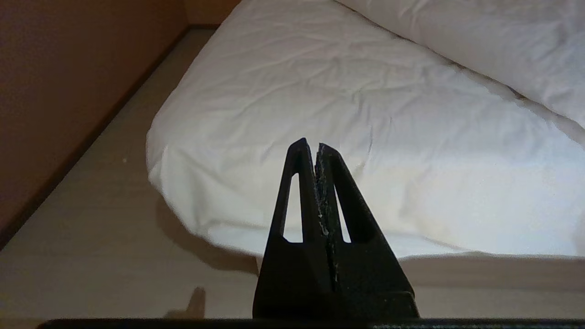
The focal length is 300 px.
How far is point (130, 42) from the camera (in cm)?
158.5
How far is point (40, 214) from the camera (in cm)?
104.2
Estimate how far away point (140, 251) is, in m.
0.93
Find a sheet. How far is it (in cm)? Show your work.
Pixel: (466, 165)
Opposite edges: (152, 126), (560, 130)
Span in the image = sqrt((560 - 152)**2 + (130 - 126)**2) = 408 px
True span ~ 69.4 cm
Depth = focal length * true span / span in the image = 300 * 69.4 / 408 = 51.0 cm
